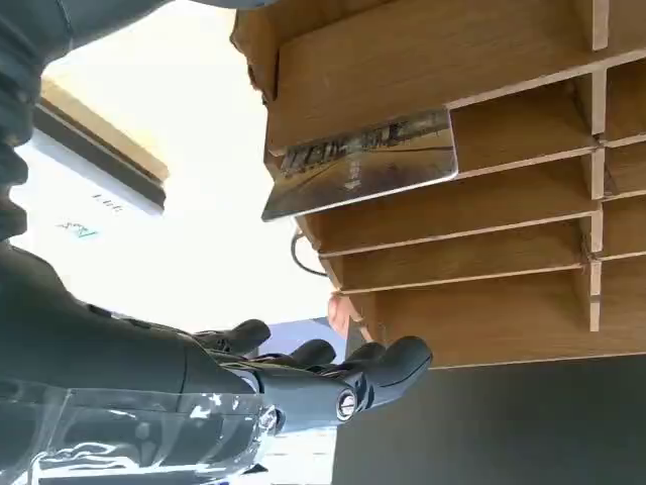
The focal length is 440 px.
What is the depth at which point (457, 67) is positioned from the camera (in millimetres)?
135

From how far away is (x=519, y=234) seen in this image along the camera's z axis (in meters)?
0.187

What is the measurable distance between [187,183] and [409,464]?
0.248 meters

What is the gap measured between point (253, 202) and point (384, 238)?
0.201 meters

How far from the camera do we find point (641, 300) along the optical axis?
20.1 cm

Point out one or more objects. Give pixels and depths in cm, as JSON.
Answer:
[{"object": "card", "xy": [360, 165], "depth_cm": 12.6}]

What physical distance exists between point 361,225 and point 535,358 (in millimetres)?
108

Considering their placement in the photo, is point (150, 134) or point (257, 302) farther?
point (257, 302)

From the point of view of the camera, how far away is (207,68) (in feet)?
0.752

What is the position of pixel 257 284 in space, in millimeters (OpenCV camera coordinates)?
(-81, 52, 544)

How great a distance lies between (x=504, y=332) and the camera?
0.218 m

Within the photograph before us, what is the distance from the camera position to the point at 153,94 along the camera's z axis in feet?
0.803

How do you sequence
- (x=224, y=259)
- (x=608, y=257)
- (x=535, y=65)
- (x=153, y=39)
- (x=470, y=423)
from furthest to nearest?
(x=224, y=259), (x=470, y=423), (x=153, y=39), (x=608, y=257), (x=535, y=65)

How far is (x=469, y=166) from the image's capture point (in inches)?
5.82

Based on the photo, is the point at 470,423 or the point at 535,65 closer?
the point at 535,65

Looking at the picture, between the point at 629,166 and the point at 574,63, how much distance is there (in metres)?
0.052

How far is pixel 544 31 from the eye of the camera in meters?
0.128

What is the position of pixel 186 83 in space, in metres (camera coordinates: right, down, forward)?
(-0.075, -0.087, 0.238)
